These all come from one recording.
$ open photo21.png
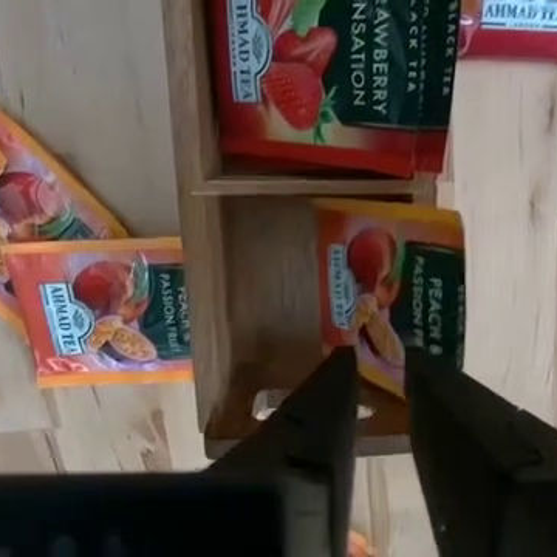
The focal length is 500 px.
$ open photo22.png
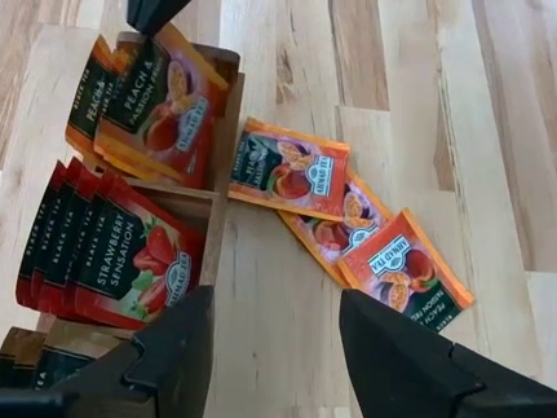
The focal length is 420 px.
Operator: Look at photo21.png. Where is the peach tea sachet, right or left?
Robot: left
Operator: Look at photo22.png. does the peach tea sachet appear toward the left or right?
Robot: right
